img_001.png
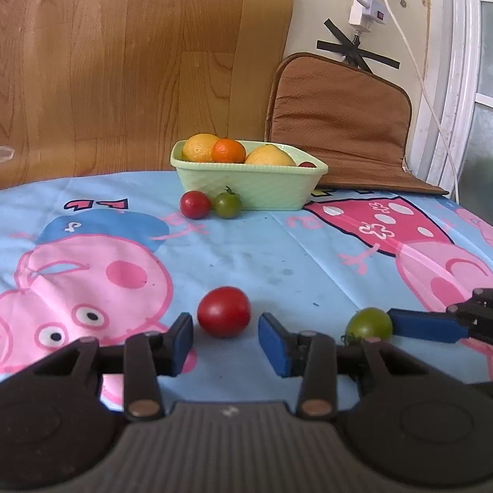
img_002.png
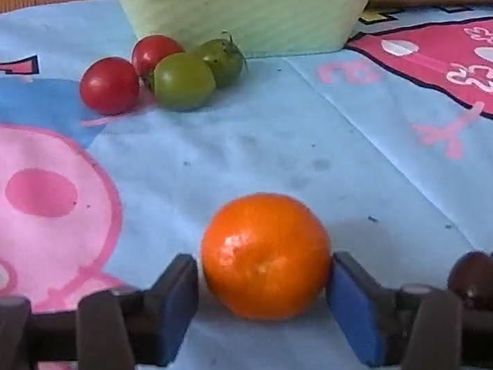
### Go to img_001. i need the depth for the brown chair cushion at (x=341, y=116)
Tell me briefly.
Close to 19.8 in.

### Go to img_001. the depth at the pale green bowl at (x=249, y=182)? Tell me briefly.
Roughly 11.3 in from the viewpoint.

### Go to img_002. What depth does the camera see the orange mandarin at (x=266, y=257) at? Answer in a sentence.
I'd estimate 5.4 in.

